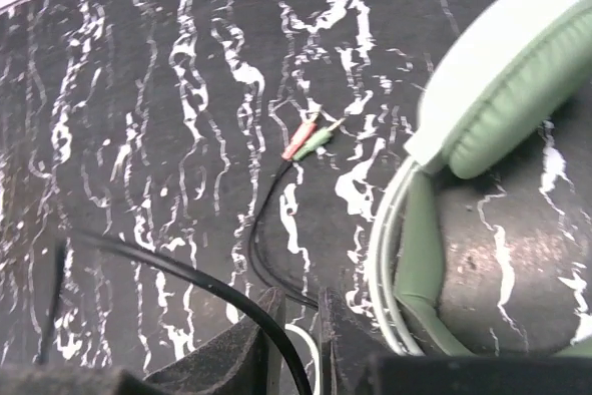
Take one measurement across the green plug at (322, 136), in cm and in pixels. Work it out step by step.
Physical span ≈ 4.4 cm
Opposite edges: (292, 158), (341, 123)
Span in pixels = sqrt((341 - 292)^2 + (158 - 123)^2) = 60 px
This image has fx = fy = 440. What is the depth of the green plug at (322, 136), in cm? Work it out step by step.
Depth = focal length * physical span / span in pixels = 440 * 4.4 / 60 = 32.3 cm
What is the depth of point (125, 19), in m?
0.416
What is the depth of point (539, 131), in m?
0.266
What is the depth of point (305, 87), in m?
0.333
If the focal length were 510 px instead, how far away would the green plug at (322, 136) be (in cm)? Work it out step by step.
Depth = focal length * physical span / span in pixels = 510 * 4.4 / 60 = 37.4 cm
